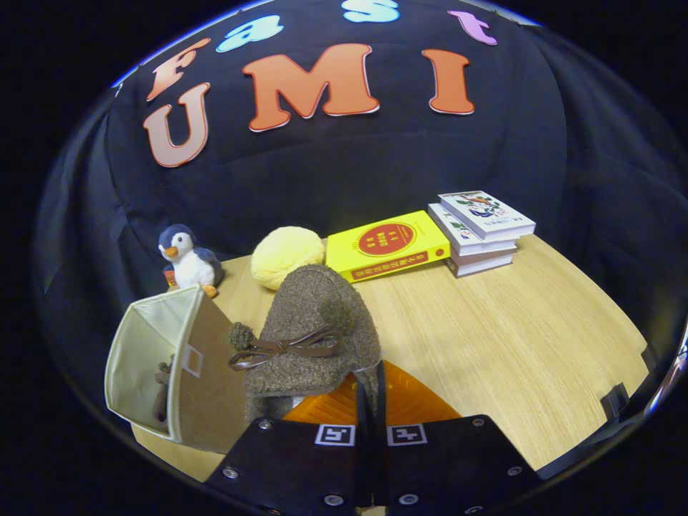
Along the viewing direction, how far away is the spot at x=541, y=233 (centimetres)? 75.5 centimetres
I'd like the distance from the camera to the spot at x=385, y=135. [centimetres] 58.1 centimetres
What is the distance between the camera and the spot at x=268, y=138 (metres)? 0.568 metres
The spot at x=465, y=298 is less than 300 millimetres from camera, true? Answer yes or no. no
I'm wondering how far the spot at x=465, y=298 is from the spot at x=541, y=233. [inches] 29.6 inches
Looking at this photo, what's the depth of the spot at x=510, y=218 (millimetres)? 443 millimetres
